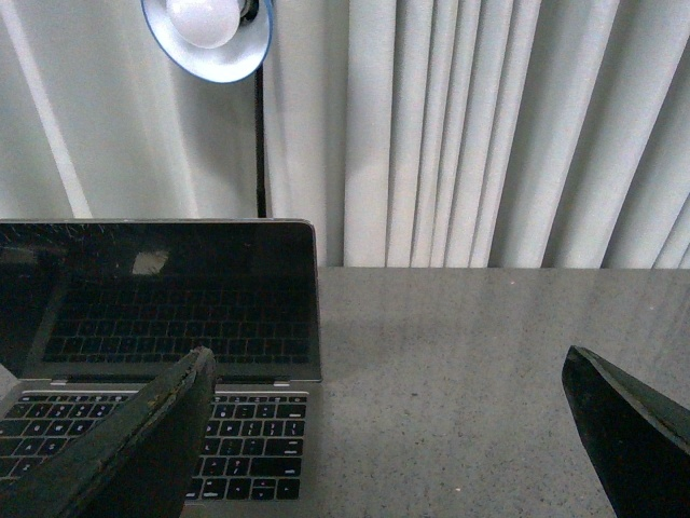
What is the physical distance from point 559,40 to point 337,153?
0.966 ft

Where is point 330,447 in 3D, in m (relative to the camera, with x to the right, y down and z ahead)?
(-0.013, 0.160, 0.375)

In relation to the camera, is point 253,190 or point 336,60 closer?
point 336,60

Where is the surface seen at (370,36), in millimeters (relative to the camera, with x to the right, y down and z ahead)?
(27, -250, 468)

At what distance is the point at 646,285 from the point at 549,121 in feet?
0.91

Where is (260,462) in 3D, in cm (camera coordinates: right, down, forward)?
(-7.0, 16.4, 35.3)

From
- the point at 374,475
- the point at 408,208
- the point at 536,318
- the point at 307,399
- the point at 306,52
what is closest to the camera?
the point at 374,475

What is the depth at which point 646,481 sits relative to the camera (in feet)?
0.25

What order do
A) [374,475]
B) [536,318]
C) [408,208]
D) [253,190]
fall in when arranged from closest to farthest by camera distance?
[374,475]
[536,318]
[408,208]
[253,190]

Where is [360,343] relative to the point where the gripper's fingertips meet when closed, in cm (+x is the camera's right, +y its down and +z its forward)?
(0.9, 6.9, 39.4)

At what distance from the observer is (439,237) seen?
617 millimetres

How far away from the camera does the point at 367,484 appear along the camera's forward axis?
34.6 cm

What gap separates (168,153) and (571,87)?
513 millimetres

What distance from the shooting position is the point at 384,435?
38.6 cm

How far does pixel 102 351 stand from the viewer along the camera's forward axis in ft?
1.32

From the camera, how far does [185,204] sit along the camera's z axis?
59.8 centimetres

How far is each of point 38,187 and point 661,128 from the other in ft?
2.77

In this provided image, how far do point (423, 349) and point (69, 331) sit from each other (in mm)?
354

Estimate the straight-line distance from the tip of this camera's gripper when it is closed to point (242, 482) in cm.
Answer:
29.5

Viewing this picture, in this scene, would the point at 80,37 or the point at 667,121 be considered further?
the point at 667,121

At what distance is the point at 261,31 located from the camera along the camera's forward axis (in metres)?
0.37

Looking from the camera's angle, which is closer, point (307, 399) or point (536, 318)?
point (307, 399)

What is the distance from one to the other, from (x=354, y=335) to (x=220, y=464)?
0.21m

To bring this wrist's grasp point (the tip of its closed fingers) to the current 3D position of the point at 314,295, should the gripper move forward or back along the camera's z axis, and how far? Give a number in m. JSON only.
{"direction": "forward", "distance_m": 0.257}

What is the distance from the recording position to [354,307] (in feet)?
1.82

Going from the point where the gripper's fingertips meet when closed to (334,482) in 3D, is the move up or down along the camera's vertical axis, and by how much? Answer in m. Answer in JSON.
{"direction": "down", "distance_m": 0.155}

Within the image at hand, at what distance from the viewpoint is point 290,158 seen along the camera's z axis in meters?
0.54
